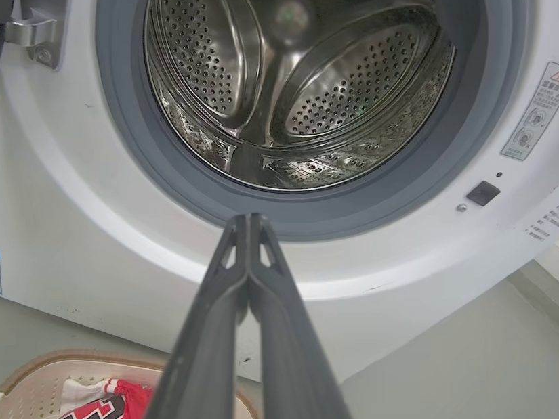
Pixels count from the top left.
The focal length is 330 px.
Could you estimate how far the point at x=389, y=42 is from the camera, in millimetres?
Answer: 603
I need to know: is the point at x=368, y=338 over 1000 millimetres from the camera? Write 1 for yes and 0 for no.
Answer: 0
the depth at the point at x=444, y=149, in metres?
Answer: 0.310
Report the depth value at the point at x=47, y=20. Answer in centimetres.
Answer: 23.9
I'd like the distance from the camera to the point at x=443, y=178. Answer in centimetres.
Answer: 32.3
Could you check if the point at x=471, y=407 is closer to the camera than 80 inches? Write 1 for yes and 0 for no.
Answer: 1
